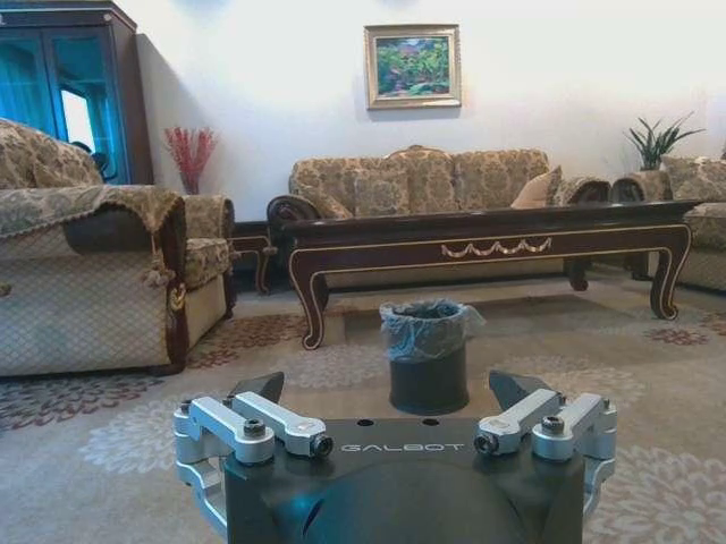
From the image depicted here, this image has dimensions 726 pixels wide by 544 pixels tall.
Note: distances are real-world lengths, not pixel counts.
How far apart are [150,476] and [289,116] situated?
3246mm

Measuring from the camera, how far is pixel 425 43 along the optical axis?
366.6 cm

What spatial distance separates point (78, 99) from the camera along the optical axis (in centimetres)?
322.1

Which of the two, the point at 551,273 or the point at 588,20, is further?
the point at 588,20

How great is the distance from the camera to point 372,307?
2.52m

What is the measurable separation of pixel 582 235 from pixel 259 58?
9.735 ft

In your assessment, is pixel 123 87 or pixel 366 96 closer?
pixel 123 87

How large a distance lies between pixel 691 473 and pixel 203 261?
5.495 feet

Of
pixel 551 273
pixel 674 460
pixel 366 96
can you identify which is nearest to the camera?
pixel 674 460

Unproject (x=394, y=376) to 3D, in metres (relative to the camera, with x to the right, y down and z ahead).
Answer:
(0.078, 0.266, 1.209)

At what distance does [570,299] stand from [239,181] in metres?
2.69

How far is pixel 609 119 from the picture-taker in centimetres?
387.0

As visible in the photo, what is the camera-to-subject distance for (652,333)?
5.742 feet

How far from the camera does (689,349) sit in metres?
1.55

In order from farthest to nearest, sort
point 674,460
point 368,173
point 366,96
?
point 366,96 → point 368,173 → point 674,460

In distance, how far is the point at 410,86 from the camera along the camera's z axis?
3.72 meters

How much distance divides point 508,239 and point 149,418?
143.4cm

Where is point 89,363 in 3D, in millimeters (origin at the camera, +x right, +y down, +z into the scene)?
(-966, 297, 1552)

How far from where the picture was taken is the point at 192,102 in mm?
3619

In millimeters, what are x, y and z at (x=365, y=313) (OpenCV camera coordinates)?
(2, 188, 2403)

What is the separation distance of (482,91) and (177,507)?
3789mm

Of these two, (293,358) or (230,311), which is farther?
(230,311)

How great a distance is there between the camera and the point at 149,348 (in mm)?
1548
